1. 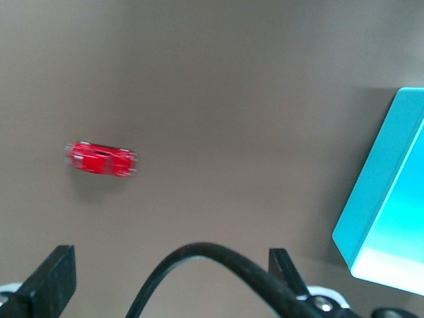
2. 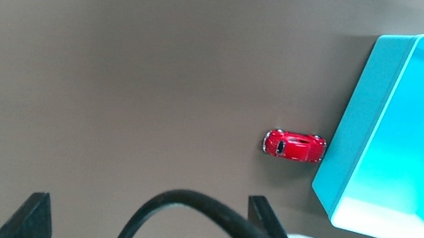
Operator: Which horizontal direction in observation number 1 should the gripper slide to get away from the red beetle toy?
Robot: right
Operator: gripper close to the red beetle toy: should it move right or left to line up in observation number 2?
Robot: right
